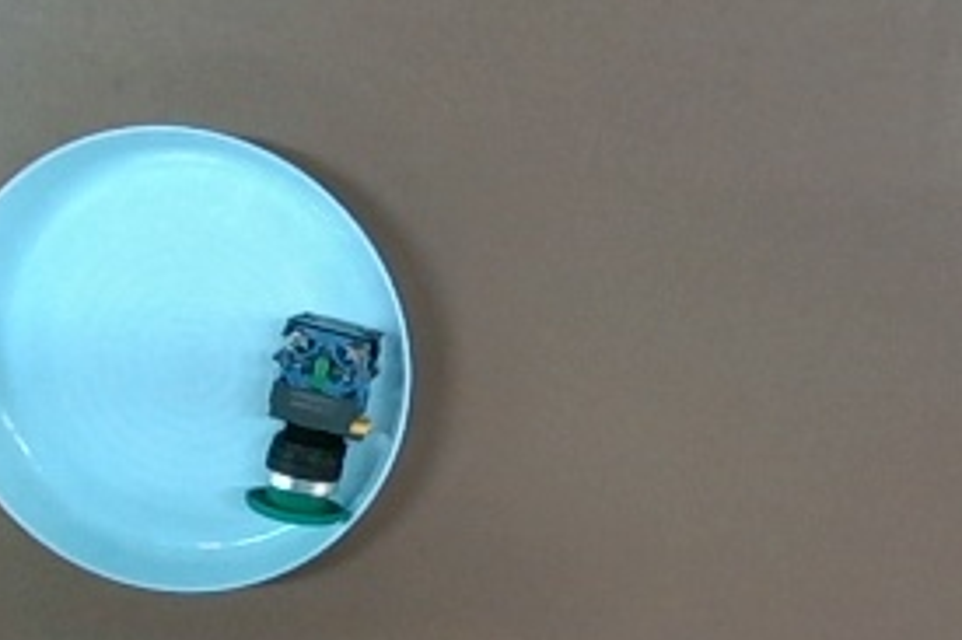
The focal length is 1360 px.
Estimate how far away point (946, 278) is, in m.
0.535
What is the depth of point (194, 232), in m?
0.534
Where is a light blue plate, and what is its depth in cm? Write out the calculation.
Position in the image: (124, 285)
Edges: (174, 127), (174, 589)
Size in the image = 589 - 127 = 462 px
Actual size: about 18.4 cm
Depth = focal length * actual size / size in the image = 1360 * 18.4 / 462 = 54.2 cm
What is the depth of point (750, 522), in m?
0.554
